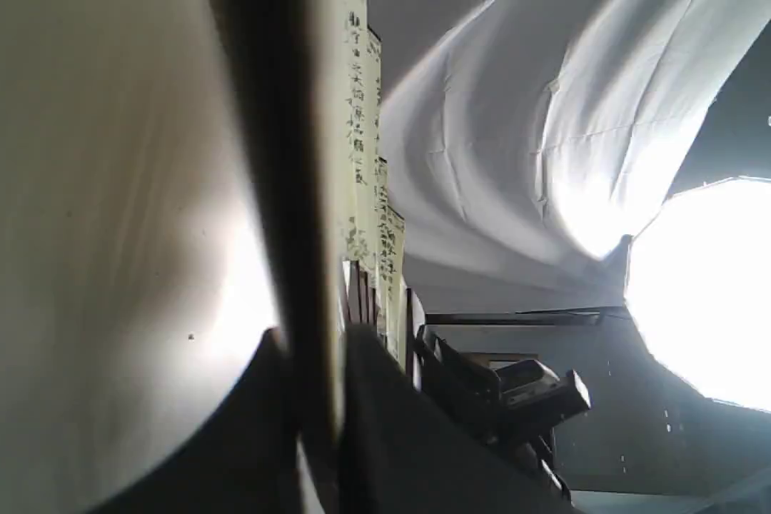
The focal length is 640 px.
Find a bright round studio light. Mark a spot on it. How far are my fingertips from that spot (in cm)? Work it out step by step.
Where the fingertips would meet: pixel (316, 375), depth: about 12.2 cm
Bright round studio light: pixel (699, 261), depth: about 267.9 cm
Ahead = object depth - fingertip depth = 267.9 - 12.2 = 255.7 cm
Right of the fingertips: about 162.2 cm
Down from the fingertips: about 14.5 cm
Total distance = sqrt(ahead^2 + right^2 + down^2) = sqrt(255.7^2 + 162.2^2 + 14.5^2) = 303.2 cm
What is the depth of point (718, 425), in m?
4.782
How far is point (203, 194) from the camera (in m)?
0.350
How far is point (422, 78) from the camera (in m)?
1.713
